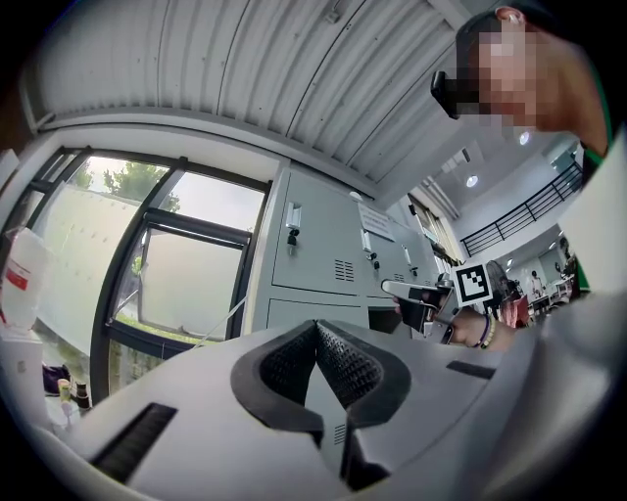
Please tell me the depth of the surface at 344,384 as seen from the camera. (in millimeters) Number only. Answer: 70
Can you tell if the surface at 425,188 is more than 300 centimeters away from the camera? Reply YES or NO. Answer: YES
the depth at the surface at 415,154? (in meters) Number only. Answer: 1.248
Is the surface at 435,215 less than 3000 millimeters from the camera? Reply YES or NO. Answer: NO
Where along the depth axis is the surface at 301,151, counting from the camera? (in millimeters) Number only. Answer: 1274
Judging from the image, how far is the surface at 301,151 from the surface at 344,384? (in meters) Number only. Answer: 1.592
